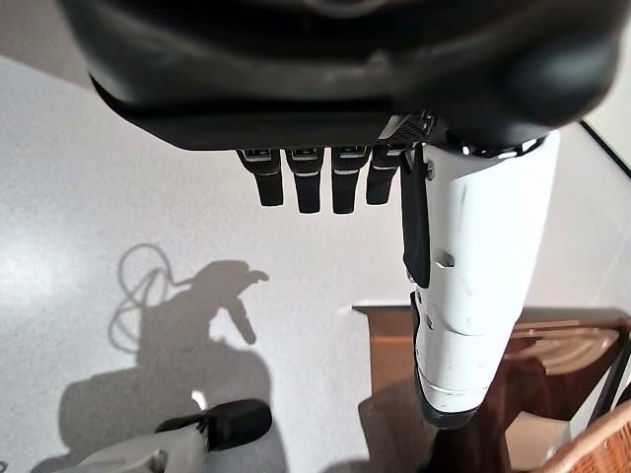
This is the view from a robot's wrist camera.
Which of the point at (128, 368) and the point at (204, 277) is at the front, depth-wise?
The point at (128, 368).
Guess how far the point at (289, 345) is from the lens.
598 mm.
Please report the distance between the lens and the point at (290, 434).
551 mm.
